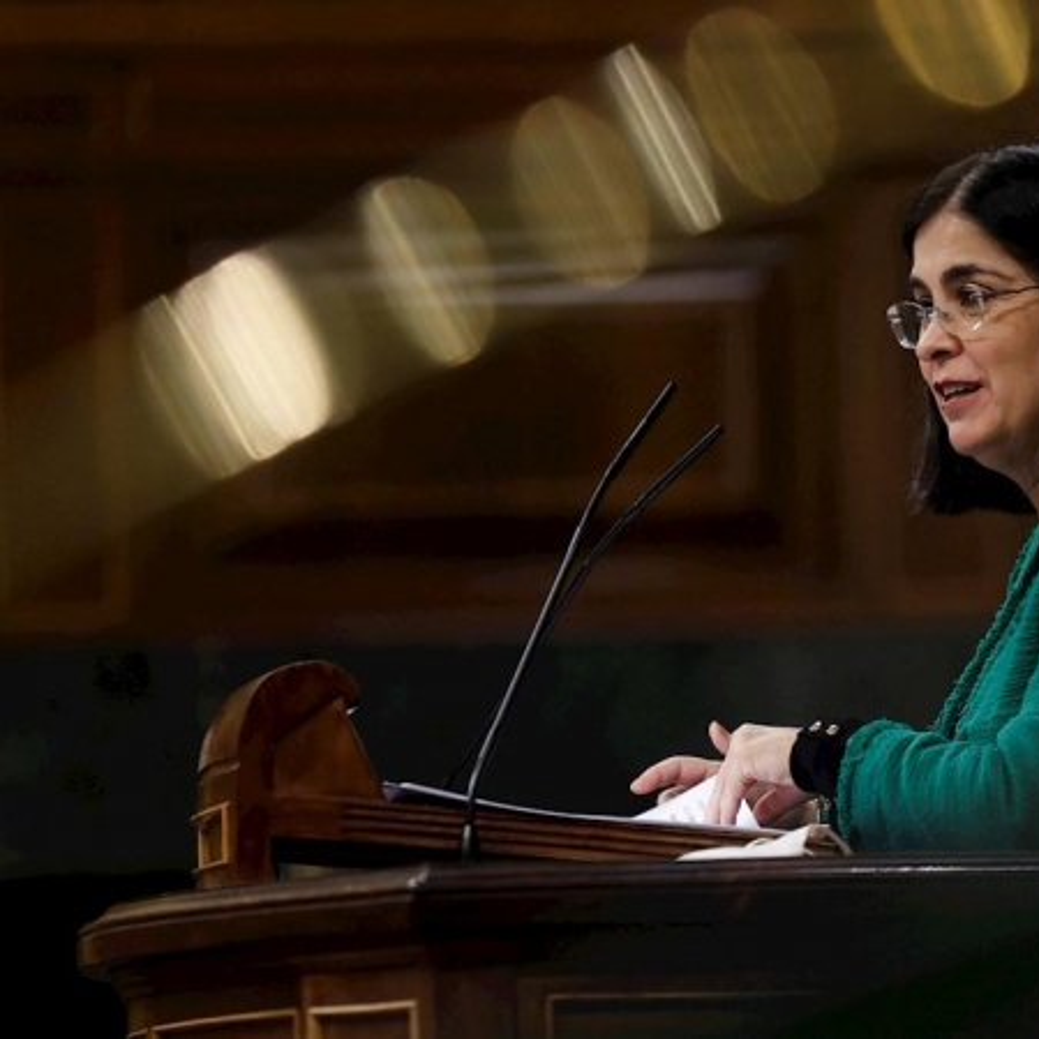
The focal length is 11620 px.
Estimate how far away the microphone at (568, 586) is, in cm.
768.4
